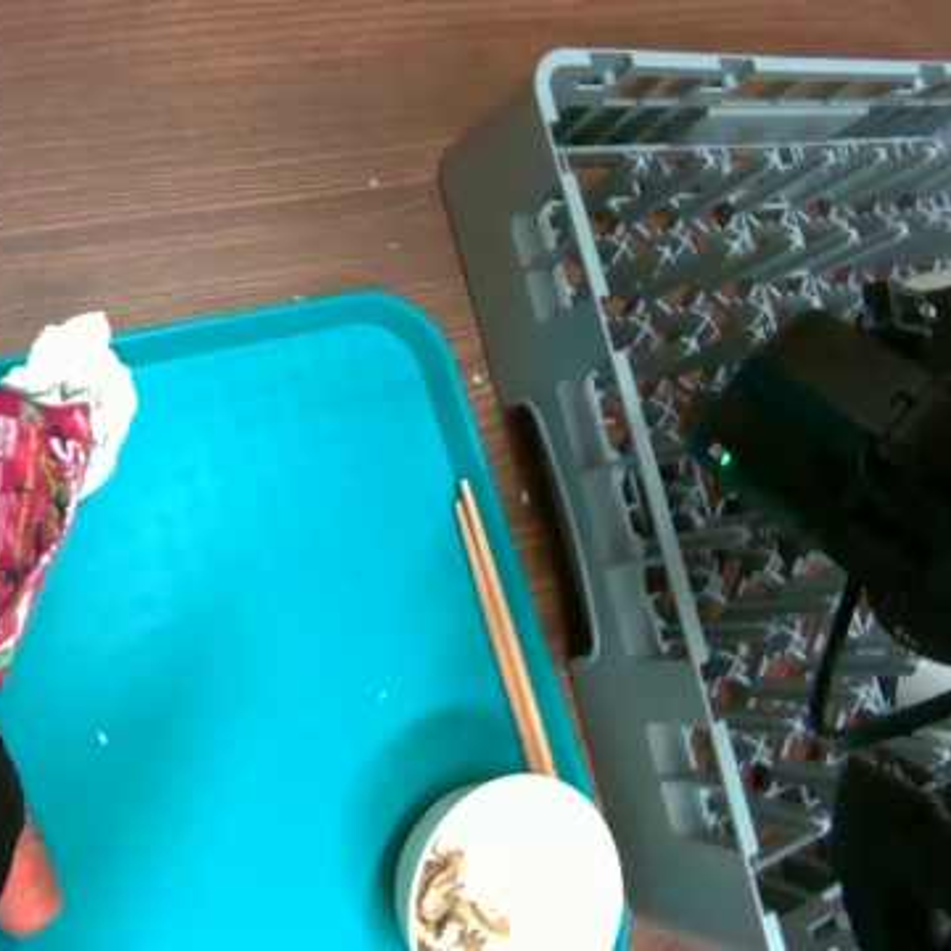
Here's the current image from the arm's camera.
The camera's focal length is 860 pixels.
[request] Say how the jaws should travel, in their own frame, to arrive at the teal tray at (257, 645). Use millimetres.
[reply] Left by 86 millimetres, down by 195 millimetres and forward by 281 millimetres
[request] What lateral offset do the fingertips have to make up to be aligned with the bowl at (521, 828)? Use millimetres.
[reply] Right by 50 millimetres
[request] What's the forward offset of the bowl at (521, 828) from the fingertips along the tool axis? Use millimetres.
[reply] Around 254 millimetres
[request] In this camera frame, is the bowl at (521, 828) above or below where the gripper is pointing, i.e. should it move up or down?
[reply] Down
